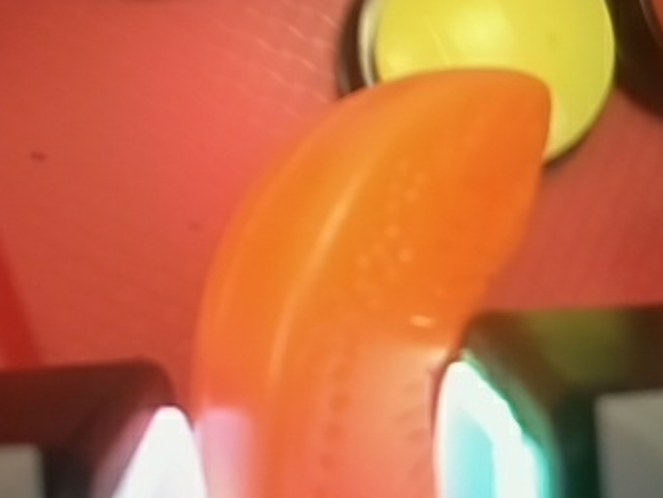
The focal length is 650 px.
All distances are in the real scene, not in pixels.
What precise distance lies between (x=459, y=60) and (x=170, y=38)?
95 mm

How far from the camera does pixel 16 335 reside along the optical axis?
206 millimetres

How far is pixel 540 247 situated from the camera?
21.9cm

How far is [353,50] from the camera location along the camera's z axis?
0.631ft

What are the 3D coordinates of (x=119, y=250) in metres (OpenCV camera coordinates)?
(-0.069, 0.001, 0.212)

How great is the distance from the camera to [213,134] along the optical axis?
0.689 feet

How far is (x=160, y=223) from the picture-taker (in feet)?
0.69

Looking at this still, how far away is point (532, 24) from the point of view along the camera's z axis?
0.587ft

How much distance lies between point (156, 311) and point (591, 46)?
157 mm

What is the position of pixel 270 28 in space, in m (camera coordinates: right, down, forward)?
(-0.020, -0.072, 0.208)

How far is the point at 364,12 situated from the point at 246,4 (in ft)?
0.15

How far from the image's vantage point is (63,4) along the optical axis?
20.4 cm

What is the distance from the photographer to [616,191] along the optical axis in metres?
0.22

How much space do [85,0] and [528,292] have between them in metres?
0.18
